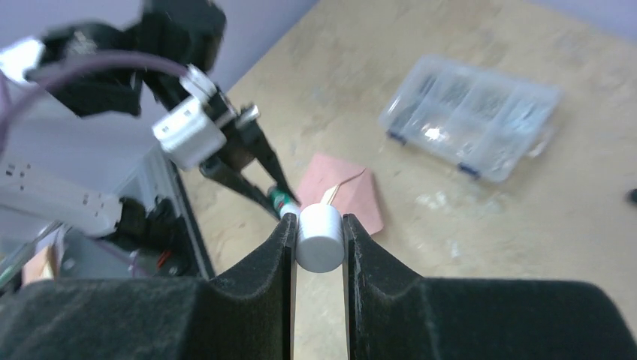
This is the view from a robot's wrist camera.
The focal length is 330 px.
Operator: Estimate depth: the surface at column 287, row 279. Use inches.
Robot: roughly 4.3 inches
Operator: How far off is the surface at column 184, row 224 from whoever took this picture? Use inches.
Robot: roughly 26.8 inches
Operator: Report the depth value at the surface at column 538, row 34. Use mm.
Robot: roughly 475 millimetres
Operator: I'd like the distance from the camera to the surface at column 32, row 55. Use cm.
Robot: roughly 29.1 centimetres
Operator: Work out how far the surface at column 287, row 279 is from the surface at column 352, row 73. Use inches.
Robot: roughly 22.5 inches
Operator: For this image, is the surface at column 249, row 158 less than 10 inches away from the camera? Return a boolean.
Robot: false
